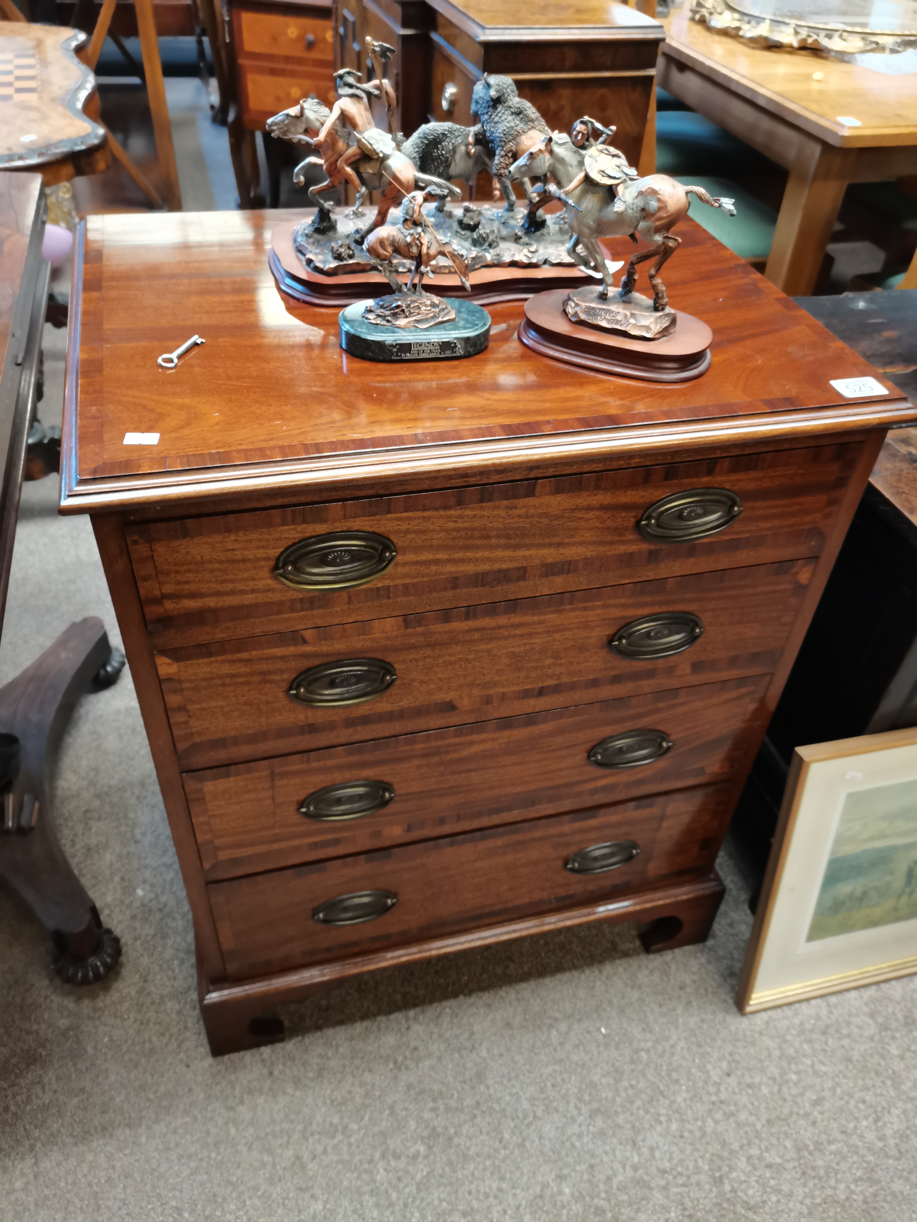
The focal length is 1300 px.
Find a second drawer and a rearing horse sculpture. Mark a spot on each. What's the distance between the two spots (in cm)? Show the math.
Second drawer: pixel (475, 662), depth ≈ 104.6 cm
Rearing horse sculpture: pixel (615, 209), depth ≈ 100.0 cm
Gap in the image plane ≈ 36.7 cm
Depth gap = 104.6 − 100.0 = 4.6 cm
Distance = √(gap in the image plane² + depth gap²) = √(36.7² + 4.6²) = 37.0 cm
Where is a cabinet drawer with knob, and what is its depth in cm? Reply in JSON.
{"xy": [478, 543], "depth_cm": 97.1}
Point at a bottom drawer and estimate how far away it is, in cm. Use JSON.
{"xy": [461, 880], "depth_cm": 123.1}
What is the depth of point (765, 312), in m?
1.107
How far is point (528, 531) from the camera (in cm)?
97.7
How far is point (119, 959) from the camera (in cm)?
136.3
